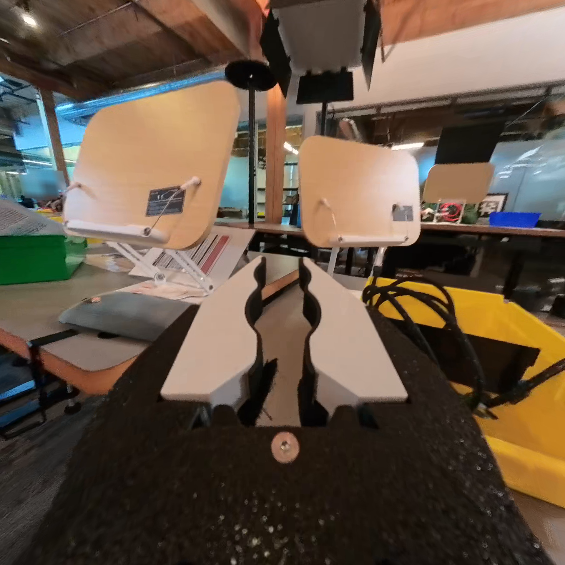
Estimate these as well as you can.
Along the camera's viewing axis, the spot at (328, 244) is 517 mm out.
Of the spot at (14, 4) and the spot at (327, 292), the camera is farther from the spot at (14, 4).
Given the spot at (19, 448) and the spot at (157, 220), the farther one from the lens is the spot at (19, 448).
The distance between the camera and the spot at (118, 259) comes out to 749 mm.
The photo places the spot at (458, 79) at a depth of 2977 mm.
